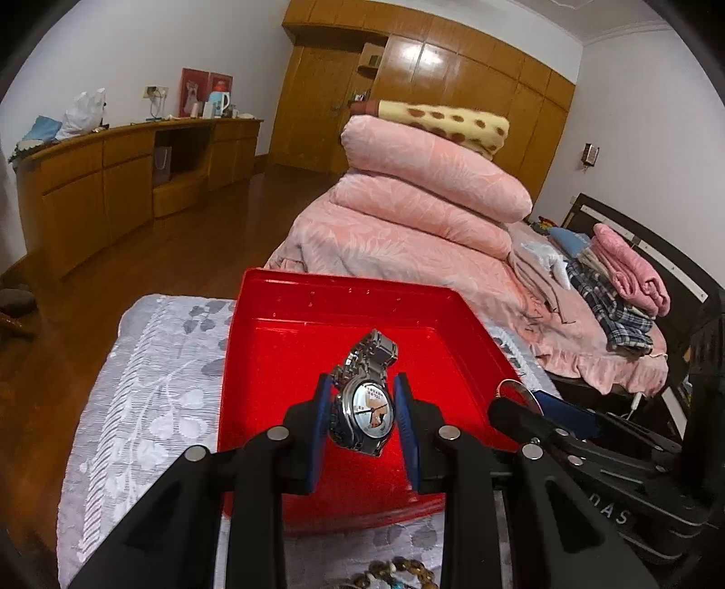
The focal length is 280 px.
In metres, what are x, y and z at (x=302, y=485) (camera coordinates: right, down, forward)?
(-0.016, 0.046, 0.061)

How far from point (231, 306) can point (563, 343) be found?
930 mm

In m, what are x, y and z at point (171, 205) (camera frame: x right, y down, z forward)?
(-1.195, -0.639, 1.347)

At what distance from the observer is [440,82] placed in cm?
217.8

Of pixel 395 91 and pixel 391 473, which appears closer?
pixel 391 473

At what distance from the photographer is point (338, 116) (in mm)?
2882

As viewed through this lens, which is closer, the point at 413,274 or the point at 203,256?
the point at 413,274

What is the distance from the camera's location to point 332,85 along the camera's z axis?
265.2 cm

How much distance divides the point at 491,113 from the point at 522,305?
2859mm

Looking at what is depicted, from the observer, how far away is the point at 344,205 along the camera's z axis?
82.0 centimetres

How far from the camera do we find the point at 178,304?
10.82 inches

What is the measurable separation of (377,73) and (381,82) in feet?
0.418

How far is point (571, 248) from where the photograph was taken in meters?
1.467

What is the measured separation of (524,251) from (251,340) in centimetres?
103.0

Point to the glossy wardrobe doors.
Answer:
(422, 55)

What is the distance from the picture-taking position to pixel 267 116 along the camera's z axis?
109.65 inches

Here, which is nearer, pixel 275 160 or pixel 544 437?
pixel 544 437

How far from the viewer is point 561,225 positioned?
2.250 m
